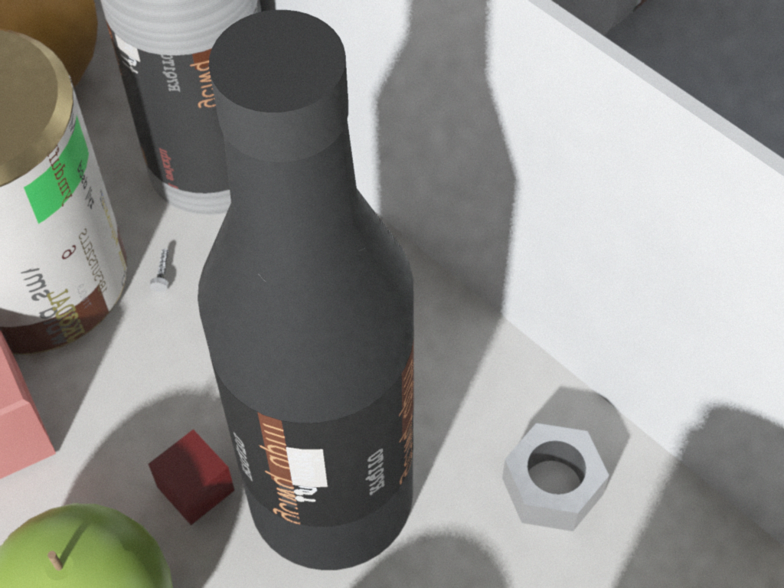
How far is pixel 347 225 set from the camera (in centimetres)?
32.9

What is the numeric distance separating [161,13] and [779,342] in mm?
231

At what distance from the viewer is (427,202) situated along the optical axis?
512 mm

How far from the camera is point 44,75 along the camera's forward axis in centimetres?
45.0

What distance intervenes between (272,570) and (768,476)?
17.4 cm

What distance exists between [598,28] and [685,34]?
0.154 ft

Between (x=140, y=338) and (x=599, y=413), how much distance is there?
0.18 metres

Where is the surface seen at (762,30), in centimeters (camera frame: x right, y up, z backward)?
(16.7, 11.9, -60.1)

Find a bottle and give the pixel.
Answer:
(307, 303)

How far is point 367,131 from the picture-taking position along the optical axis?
512 mm

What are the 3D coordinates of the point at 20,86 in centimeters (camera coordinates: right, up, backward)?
(-12.5, 6.9, -44.7)

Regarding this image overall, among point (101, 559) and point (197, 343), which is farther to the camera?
point (197, 343)

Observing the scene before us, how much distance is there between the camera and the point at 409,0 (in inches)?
16.96

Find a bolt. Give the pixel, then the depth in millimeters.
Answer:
(160,280), 528 millimeters

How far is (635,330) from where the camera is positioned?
0.46m

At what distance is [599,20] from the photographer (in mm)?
575

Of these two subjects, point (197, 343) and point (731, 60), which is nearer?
point (197, 343)

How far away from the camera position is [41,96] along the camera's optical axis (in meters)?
0.45
